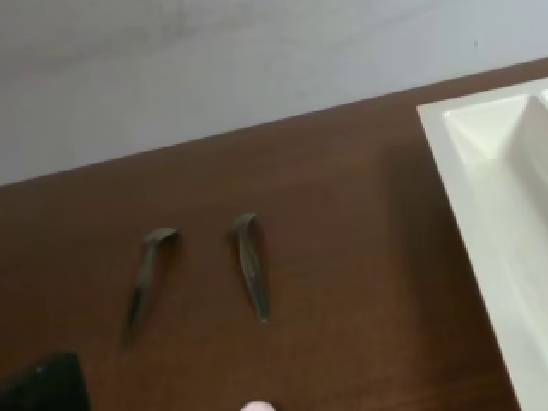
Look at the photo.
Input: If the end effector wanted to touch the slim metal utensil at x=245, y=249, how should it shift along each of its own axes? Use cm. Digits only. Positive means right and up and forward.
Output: -8.2, -16.2, 28.9
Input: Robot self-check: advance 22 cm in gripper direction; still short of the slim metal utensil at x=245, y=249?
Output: Yep.
